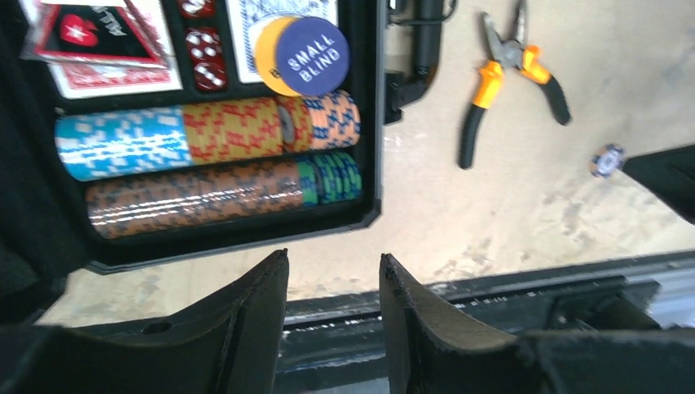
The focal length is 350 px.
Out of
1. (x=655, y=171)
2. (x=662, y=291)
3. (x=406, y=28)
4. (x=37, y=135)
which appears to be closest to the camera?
(x=37, y=135)

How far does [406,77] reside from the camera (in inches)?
10.67

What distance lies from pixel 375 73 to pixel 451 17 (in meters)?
0.10

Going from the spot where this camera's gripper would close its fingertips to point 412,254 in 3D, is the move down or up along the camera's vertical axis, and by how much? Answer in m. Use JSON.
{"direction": "down", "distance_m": 0.034}

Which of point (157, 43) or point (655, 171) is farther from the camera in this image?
point (655, 171)

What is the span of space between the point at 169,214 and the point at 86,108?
0.08m

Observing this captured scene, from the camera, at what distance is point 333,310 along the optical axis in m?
0.39

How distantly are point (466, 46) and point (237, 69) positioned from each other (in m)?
0.18

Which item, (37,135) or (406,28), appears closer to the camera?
(37,135)

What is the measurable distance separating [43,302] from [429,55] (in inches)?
11.83

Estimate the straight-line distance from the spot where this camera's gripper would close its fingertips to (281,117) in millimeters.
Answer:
119

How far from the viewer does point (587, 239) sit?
0.45 meters

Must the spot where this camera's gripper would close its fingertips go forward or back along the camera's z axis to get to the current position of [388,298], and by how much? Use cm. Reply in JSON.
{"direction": "back", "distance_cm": 4.3}

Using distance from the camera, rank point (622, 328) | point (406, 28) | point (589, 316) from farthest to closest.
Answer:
point (589, 316), point (622, 328), point (406, 28)

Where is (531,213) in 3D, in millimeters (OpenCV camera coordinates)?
(203, 16, 399)

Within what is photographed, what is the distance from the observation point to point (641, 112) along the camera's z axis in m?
0.37

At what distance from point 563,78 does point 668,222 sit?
32.6 cm

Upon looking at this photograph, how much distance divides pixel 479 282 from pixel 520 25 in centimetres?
29.0

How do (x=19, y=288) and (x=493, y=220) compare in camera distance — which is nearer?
(x=19, y=288)

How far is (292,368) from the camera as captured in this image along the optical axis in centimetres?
41.0

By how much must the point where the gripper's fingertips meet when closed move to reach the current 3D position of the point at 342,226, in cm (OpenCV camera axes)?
(0.0, -0.3, 12.7)

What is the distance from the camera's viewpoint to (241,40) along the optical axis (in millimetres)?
214

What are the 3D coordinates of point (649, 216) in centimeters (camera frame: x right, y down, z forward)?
(39.4, 2.2, 46.3)

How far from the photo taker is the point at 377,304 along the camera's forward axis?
0.41 metres

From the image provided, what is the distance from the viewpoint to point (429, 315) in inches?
3.24

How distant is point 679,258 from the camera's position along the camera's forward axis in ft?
1.76

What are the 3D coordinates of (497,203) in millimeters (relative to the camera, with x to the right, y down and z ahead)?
(155, 4, 378)
